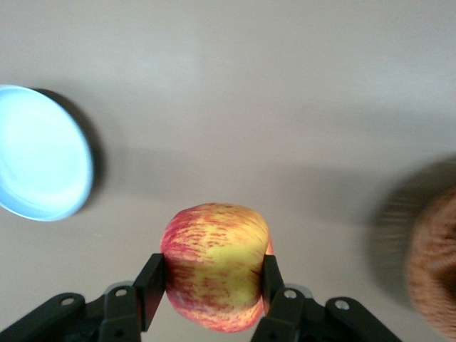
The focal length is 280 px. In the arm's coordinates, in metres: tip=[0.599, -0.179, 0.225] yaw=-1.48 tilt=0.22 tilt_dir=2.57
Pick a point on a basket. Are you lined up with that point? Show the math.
Basket: at (434, 273)
Going straight down, the gripper lands at: (212, 278)
Gap right in the picture: about 0.246 m
Gap up in the picture: about -0.116 m
Picture right, in the arm's axes = (cos(yaw), sin(yaw)) = (cos(-1.48), sin(-1.48)) = (0.091, -0.996)
Picture up, in the arm's axes = (-sin(yaw), cos(yaw)) = (0.996, 0.091)
Move = gap right * picture right + gap up * picture up = 0.246 * (0.091, -0.996) + (-0.116) * (0.996, 0.091) = (-0.093, -0.256) m
Goal = tip + move = (0.599, -0.179) + (-0.093, -0.256) = (0.506, -0.435) m
Length of the move = sqrt((-0.093)^2 + (-0.256)^2) = 0.272 m
Lined up (within 0.02 m)? 0.272 >= 0.02, so no
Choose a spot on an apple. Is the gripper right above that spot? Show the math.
Apple: at (215, 275)
Going straight down, the gripper lands at: (212, 278)
Gap right in the picture: about 0.007 m
Gap up in the picture: about 0.021 m
Picture right, in the arm's axes = (cos(yaw), sin(yaw)) = (cos(-1.48), sin(-1.48)) = (0.091, -0.996)
Picture up, in the arm's axes = (-sin(yaw), cos(yaw)) = (0.996, 0.091)
Move = gap right * picture right + gap up * picture up = 0.007 * (0.091, -0.996) + 0.021 * (0.996, 0.091) = (0.022, -0.005) m
Goal = tip + move = (0.599, -0.179) + (0.022, -0.005) = (0.621, -0.184) m
Length of the move = sqrt(0.022^2 + (-0.005)^2) = 0.023 m
Lined up (within 0.02 m)? 0.023 >= 0.02, so no
